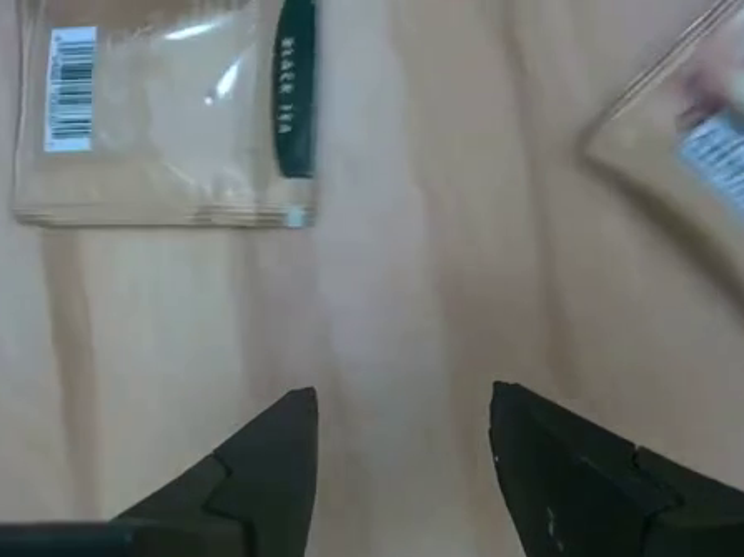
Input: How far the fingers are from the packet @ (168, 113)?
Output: 8.7 cm
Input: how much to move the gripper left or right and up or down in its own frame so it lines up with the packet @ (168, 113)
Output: left: 5.4 cm / up: 5.4 cm
